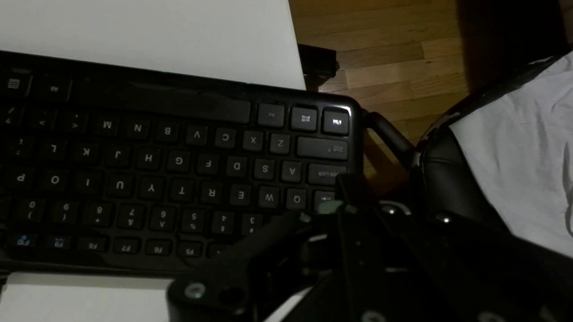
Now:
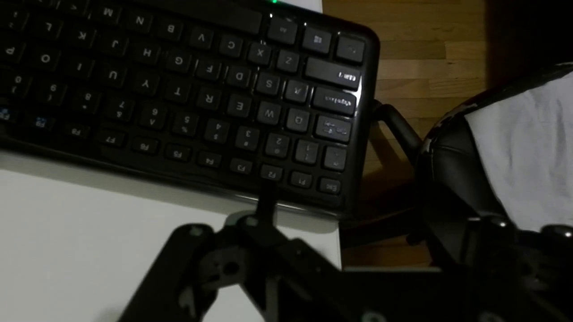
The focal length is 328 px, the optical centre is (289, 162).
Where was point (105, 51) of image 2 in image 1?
[110, 163]
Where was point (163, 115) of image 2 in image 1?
[171, 215]
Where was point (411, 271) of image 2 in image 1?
on the gripper
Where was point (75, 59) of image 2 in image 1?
[82, 175]
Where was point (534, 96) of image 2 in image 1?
[512, 100]
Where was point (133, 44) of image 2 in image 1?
[134, 152]
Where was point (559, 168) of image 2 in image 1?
[544, 165]
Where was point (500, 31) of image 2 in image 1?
[473, 25]
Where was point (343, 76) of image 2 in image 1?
[332, 149]
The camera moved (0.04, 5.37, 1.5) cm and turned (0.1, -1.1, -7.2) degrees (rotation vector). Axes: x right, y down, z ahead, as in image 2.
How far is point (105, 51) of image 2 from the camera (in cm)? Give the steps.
Same point in image 1: (110, 163)
Lens distortion: small
With the camera's turn undone = (110, 163) rotated by (-0.1, 1.1, 7.2) degrees = (119, 142)
Shift in y = 142 - 51 = 91 px
Pixels from centre = 142 - 162 = -20 px
Depth = (focal length * move down - pixels from centre * move ahead) / shift = (328 * 5.37 - (-20) * 1.5) / 91 = (1761.36 - (-30)) / 91 = 1791.36 / 91 = 19.7 cm
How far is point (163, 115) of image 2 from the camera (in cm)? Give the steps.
Same point in image 1: (171, 215)
Lens distortion: small
With the camera's turn undone = (171, 215) rotated by (-0.1, 1.1, 7.2) degrees = (172, 201)
Shift in y = 201 - 115 = 86 px
Pixels from centre = 201 - 162 = 39 px
Depth = (focal length * move down - pixels from centre * move ahead) / shift = (328 * 5.37 - 39 * 1.5) / 86 = (1761.36 - 58.5) / 86 = 1702.86 / 86 = 19.8 cm
